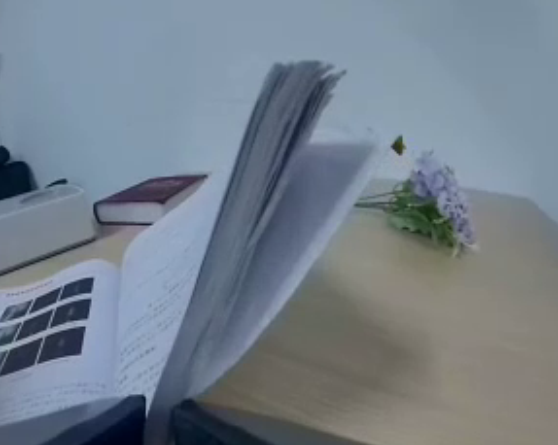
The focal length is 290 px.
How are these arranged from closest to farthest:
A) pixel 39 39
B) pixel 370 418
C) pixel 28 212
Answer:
pixel 370 418, pixel 28 212, pixel 39 39

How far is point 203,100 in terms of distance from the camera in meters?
0.898

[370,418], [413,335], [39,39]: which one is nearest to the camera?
[370,418]

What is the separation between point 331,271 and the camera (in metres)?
0.334

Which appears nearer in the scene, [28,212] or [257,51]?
[28,212]

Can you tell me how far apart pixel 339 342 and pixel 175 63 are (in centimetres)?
96.9

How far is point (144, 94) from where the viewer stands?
3.142 feet

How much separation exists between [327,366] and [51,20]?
1.648 metres

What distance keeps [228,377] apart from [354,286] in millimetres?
168

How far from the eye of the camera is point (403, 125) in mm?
752

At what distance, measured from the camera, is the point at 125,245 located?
0.389 meters

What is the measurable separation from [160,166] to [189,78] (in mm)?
340

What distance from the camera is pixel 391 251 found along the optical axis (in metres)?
0.385

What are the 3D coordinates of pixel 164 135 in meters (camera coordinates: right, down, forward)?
(-0.390, -0.326, 0.991)

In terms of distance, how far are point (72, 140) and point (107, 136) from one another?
0.273 meters

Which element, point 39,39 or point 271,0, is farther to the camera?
point 39,39

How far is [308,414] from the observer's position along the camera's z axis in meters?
0.160

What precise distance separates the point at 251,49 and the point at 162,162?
1.658ft

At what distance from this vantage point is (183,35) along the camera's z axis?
2.752 feet

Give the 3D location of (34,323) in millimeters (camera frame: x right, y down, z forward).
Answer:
(-197, 83, 175)

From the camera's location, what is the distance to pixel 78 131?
1.126m

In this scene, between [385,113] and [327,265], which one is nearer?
[327,265]

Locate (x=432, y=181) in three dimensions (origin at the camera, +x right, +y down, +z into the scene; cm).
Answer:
(21.1, -5.7, 41.8)
